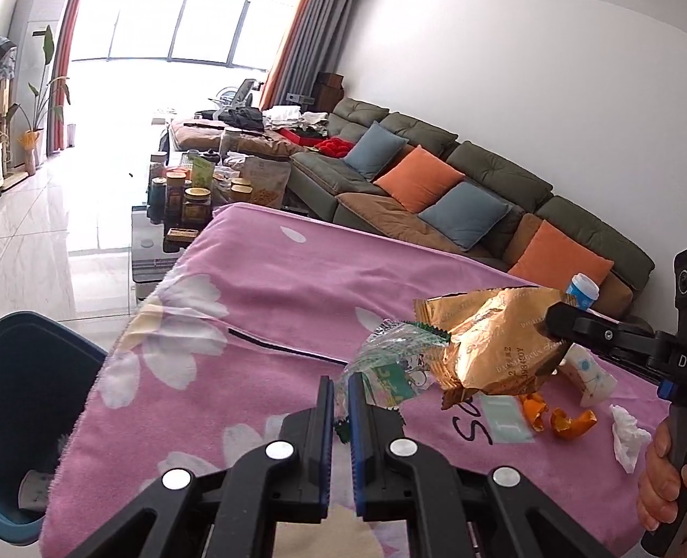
(1) For the spot at (x=511, y=56) and the spot at (x=390, y=114), which is farther from the camera?
Options: the spot at (x=511, y=56) | the spot at (x=390, y=114)
Solution: the spot at (x=390, y=114)
(2) I'd like the distance from the camera to the spot at (x=211, y=372).
Options: 0.20 meters | 0.42 meters | 0.09 meters
Solution: 0.20 meters
(3) which one is more distant the spot at (x=135, y=107) or the spot at (x=232, y=427)
Options: the spot at (x=135, y=107) | the spot at (x=232, y=427)
Solution: the spot at (x=135, y=107)
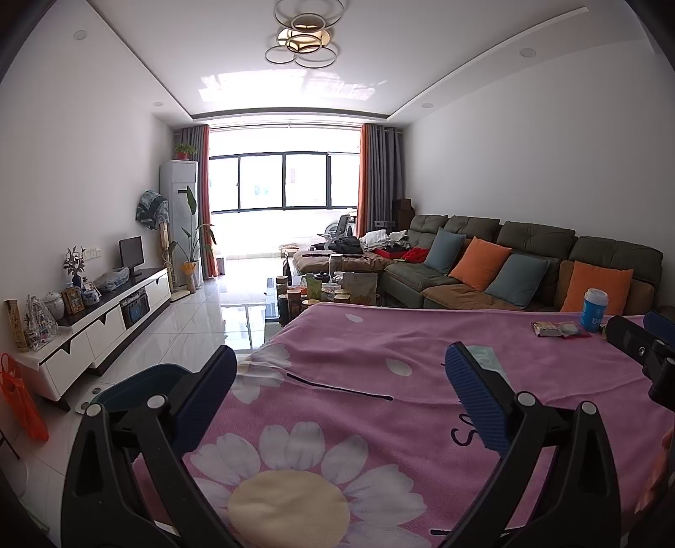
(4) For the spot at (x=181, y=167) and the spot at (x=435, y=95), which is farther from the camera?
Options: the spot at (x=435, y=95) | the spot at (x=181, y=167)
Solution: the spot at (x=181, y=167)
(5) I'd like the distance from the camera to the spot at (x=237, y=73).
Options: 1.86 meters | 0.78 meters | 1.20 meters
Solution: 1.86 meters
(6) which one is more distant the spot at (x=457, y=92) or the spot at (x=196, y=83)
Options: the spot at (x=196, y=83) | the spot at (x=457, y=92)
Solution: the spot at (x=457, y=92)
